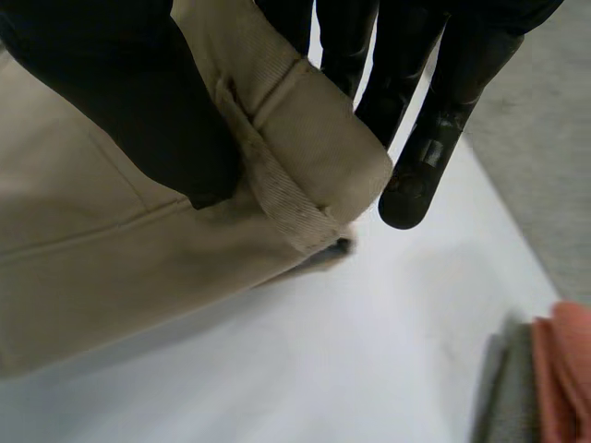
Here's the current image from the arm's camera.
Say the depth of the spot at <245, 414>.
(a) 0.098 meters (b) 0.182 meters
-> (b)
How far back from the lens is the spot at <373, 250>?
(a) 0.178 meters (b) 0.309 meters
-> (b)
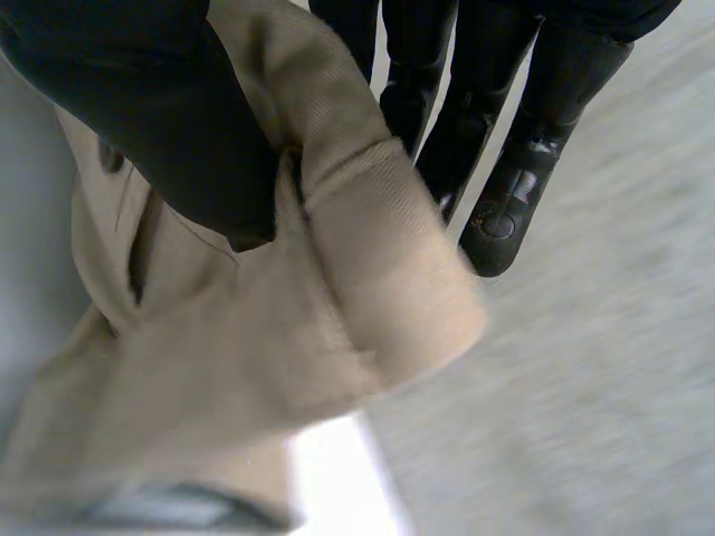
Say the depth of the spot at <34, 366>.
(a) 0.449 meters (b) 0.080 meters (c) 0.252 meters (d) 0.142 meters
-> (c)
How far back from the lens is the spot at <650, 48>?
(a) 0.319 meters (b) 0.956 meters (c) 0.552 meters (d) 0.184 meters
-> (c)
